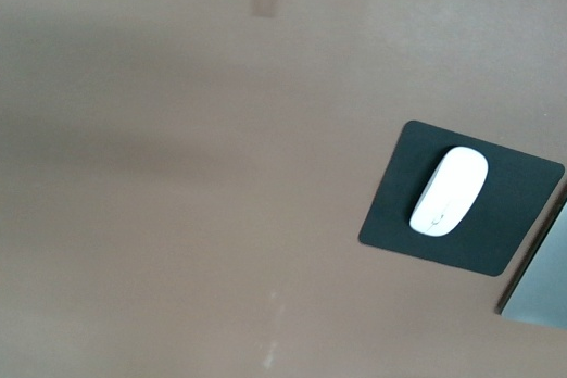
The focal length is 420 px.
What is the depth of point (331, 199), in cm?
50.7
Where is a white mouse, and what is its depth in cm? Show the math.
Position in the image: (456, 180)
Edges: (427, 233), (474, 150)
Span in the image = √((474 − 427)² + (233 − 150)²) = 95 px
True span ≈ 10.8 cm
Distance from the camera = focal length × true span ÷ span in the image = 420 × 10.8 ÷ 95 = 47.7 cm
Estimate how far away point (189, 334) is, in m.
0.601
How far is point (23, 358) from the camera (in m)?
0.620
